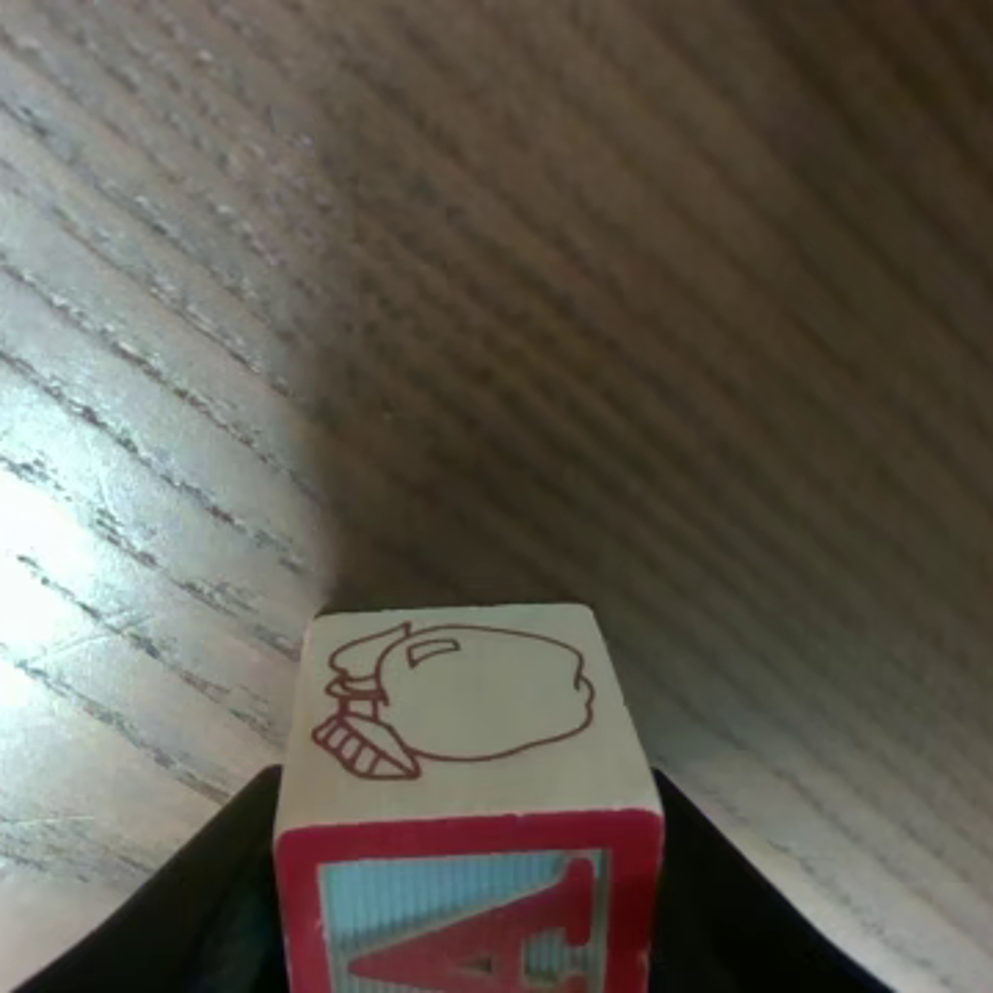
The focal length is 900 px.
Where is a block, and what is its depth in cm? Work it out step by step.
Location: (467, 812)
Endpoints: (279, 798), (657, 798)
Size in the image = 657 − 279 = 378 px
Real size ≈ 3.0 cm
Distance = focal length × real size ÷ size in the image = 900 × 3.0 ÷ 378 = 7.1 cm
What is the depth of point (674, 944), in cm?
6.9
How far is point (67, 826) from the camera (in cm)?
10.3
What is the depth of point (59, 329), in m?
0.080
